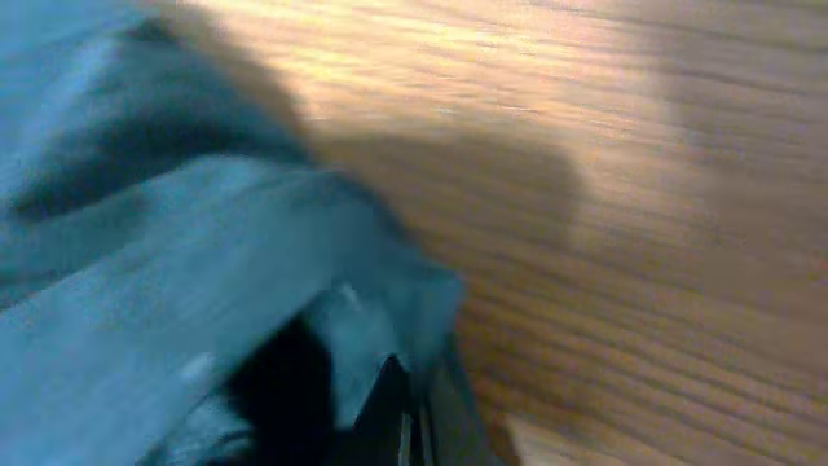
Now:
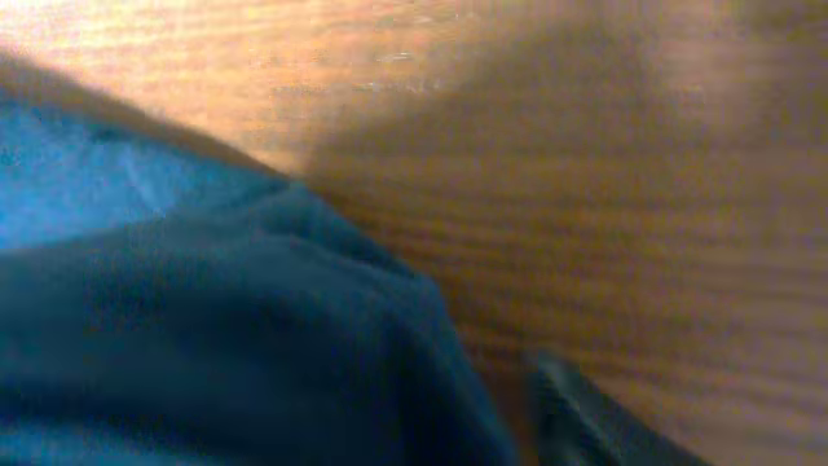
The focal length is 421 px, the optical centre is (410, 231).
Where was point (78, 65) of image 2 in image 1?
[302, 91]
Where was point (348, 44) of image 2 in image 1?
[655, 170]
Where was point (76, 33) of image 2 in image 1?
[310, 59]
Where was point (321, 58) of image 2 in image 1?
[620, 174]
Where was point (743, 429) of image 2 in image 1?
out of view
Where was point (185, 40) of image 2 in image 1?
[452, 107]
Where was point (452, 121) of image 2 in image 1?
[766, 277]
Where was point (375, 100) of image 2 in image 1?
[679, 232]
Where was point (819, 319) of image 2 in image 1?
out of view
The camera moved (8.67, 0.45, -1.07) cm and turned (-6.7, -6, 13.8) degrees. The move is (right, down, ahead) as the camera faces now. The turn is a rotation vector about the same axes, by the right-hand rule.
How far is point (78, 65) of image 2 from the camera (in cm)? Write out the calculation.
Same point in image 1: (302, 91)
Lens distortion: small
With the camera's turn undone = (302, 91) rotated by (6.7, 6, -13.8) degrees = (308, 64)
Parallax in x = 308 − 78 = 230 px
Pixels from centre = 308 − 410 = -102 px
Depth = (focal length × move right − pixels from centre × move ahead) / parallax = (421 × 8.67 − (-102) × (-1.07)) / 230 = (3650.07 − 109.14) / 230 = 3540.93 / 230 = 15.4 cm
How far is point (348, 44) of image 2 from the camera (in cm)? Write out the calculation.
Same point in image 1: (655, 170)
Lens distortion: small
With the camera's turn undone = (655, 170) rotated by (6.7, 6, -13.8) degrees = (697, 44)
Parallax in x = 697 − 348 = 349 px
Pixels from centre = 697 − 410 = 287 px
Depth = (focal length × move right − pixels from centre × move ahead) / parallax = (421 × 8.67 − 287 × (-1.07)) / 349 = (3650.07 − (-307.09)) / 349 = 3957.16 / 349 = 11.3 cm
